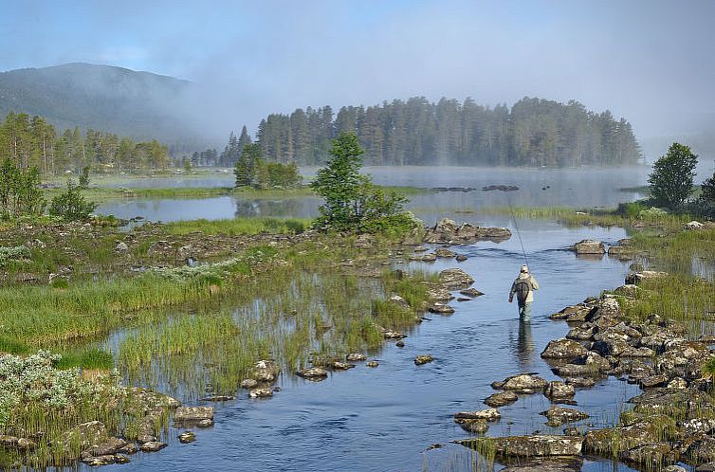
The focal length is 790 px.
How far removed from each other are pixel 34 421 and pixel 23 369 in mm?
2495

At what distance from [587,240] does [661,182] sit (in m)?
19.4

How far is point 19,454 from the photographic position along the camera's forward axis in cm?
1739

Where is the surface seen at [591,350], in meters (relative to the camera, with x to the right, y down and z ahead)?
(7.48, 3.65, 25.14)

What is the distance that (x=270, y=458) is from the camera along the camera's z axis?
690 inches

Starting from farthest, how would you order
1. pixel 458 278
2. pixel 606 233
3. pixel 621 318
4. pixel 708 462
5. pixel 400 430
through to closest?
1. pixel 606 233
2. pixel 458 278
3. pixel 621 318
4. pixel 400 430
5. pixel 708 462

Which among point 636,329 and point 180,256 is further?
point 180,256

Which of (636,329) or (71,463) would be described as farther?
(636,329)

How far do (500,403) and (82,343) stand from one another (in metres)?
14.5

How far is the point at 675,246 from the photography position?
47.3 m

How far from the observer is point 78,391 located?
1988 centimetres

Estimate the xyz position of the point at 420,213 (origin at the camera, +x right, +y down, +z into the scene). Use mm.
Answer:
(6398, -2261, 79750)

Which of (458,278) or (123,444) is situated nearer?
(123,444)

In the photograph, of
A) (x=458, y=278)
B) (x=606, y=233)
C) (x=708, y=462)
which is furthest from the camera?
(x=606, y=233)

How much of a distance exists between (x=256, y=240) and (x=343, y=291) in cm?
1883

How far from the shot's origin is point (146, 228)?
61500 mm

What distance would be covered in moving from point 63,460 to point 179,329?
9.97m

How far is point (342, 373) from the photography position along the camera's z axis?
2388 cm

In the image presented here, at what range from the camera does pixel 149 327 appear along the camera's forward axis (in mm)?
27656

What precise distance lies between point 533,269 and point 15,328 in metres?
27.0

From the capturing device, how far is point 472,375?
23141 mm

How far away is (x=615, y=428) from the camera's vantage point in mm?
17469

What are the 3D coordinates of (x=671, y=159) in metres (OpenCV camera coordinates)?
(26.04, -6.32, 65.12)
